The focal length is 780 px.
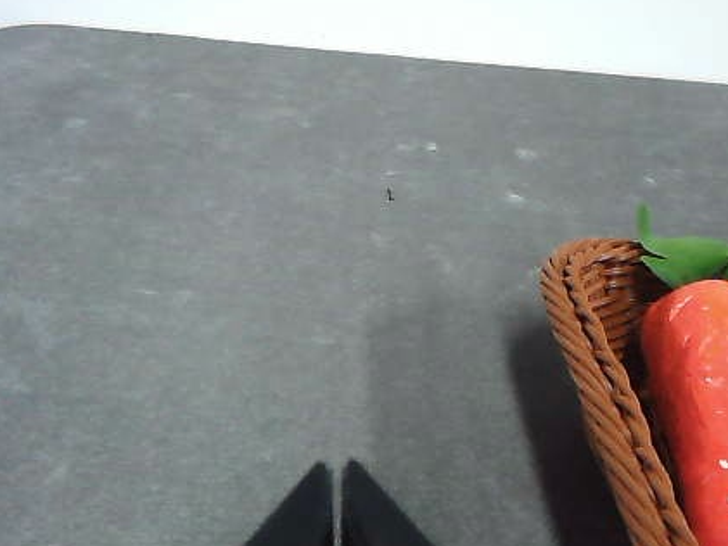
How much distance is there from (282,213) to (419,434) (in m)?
0.187

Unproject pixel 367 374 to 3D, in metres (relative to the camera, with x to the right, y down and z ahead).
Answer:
(0.001, 0.044, 0.337)

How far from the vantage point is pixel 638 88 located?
2.328 ft

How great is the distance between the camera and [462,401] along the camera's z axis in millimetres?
327

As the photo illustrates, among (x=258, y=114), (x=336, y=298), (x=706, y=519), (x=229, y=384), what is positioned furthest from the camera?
(x=258, y=114)

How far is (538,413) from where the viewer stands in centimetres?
32.4

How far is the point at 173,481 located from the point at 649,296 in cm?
19.3

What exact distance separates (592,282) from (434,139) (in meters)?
0.285

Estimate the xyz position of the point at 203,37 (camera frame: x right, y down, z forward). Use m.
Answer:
(-0.147, -0.215, 0.720)

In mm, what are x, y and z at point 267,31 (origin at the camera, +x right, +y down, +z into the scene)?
(-88, -218, 715)

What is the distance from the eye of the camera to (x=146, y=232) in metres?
0.419

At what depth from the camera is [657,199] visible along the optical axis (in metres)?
0.513

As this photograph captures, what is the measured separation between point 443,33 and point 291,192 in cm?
31.3

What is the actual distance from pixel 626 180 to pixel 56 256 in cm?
36.3

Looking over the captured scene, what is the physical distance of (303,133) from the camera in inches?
21.83

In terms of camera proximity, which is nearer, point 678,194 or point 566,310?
point 566,310

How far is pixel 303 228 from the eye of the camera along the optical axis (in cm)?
44.0

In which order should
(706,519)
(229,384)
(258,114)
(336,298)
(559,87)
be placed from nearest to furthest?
(706,519) < (229,384) < (336,298) < (258,114) < (559,87)

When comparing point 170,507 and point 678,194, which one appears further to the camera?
point 678,194

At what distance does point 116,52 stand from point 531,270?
0.430m

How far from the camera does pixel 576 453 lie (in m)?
0.306

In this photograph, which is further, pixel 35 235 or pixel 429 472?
pixel 35 235

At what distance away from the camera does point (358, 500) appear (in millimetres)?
111
